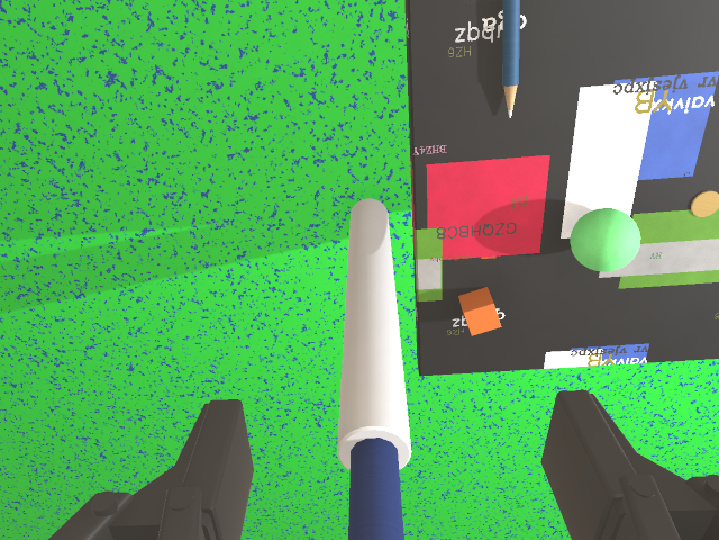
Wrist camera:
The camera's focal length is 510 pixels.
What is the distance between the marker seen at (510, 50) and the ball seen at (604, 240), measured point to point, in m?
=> 0.174 m.
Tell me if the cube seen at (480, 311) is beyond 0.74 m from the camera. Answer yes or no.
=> No.
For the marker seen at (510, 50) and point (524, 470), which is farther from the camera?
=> Point (524, 470).
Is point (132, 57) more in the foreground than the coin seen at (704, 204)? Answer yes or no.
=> No.
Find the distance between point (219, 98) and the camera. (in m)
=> 1.077 m.
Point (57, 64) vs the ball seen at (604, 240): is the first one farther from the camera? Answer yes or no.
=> Yes.
